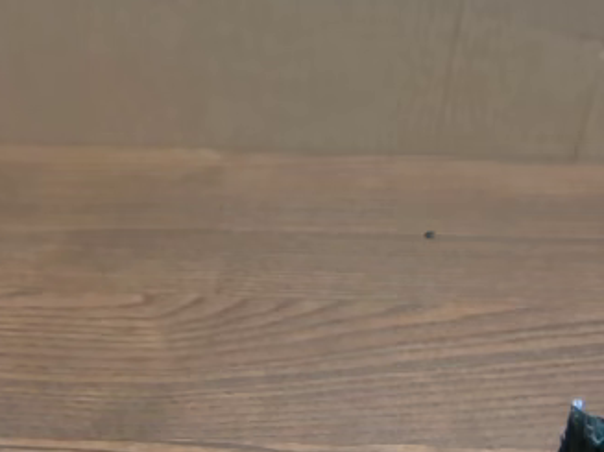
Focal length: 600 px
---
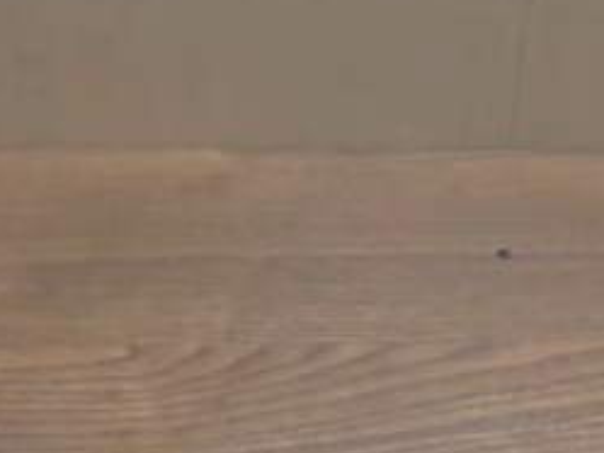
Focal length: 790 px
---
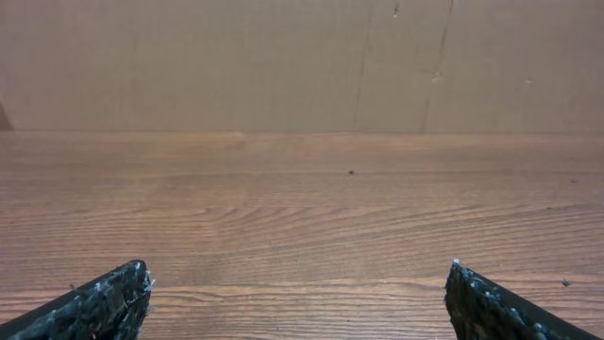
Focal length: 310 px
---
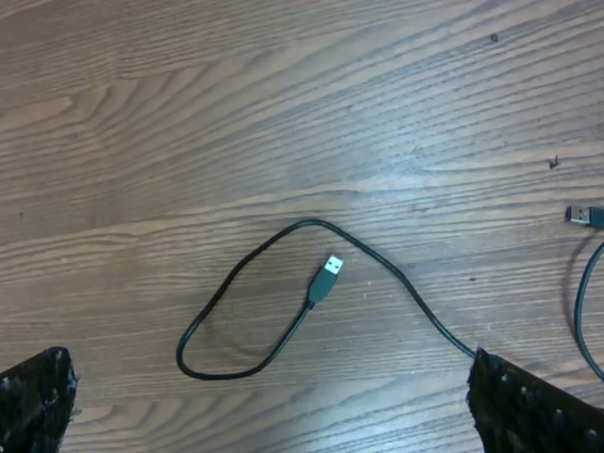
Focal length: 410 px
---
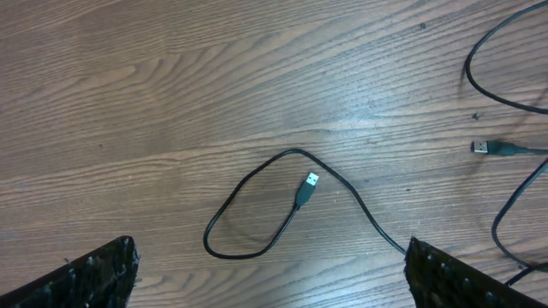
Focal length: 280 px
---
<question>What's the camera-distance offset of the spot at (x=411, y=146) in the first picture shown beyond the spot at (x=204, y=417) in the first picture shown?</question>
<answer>Approx. 12.5 inches</answer>
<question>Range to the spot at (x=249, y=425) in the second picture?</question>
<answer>Approx. 13.9 inches</answer>
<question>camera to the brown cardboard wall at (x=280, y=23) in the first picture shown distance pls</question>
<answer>Approx. 22.2 inches</answer>
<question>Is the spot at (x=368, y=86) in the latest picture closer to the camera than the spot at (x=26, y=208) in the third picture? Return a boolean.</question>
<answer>True</answer>
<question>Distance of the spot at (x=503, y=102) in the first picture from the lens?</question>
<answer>Approx. 23.9 inches</answer>
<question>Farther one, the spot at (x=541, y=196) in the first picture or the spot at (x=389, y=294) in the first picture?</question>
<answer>The spot at (x=541, y=196) in the first picture</answer>
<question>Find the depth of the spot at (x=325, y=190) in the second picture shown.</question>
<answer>Approx. 22.2 inches</answer>
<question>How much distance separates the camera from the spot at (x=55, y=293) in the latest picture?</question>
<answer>Approx. 2.4 inches</answer>
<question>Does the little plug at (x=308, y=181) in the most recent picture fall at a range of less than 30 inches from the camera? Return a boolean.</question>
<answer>True</answer>
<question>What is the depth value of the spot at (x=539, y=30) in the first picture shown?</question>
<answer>Approx. 22.6 inches</answer>
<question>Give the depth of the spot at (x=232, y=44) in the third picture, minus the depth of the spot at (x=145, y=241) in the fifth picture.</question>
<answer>6.8 inches</answer>
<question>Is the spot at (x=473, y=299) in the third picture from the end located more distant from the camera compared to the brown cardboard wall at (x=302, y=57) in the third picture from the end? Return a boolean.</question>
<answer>False</answer>
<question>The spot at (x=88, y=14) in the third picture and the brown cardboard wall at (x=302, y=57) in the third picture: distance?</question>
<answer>Approx. 14.5 inches</answer>
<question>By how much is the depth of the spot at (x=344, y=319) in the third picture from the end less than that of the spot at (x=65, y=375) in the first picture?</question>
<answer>2.5 inches</answer>
